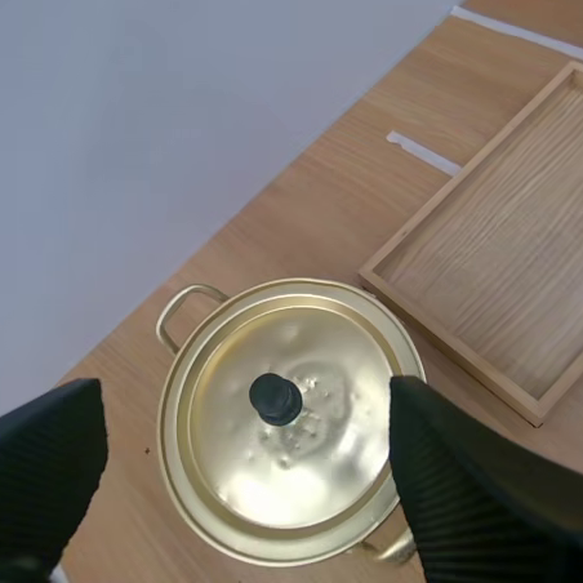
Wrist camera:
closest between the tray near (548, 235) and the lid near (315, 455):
the lid
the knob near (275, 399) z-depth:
11 in
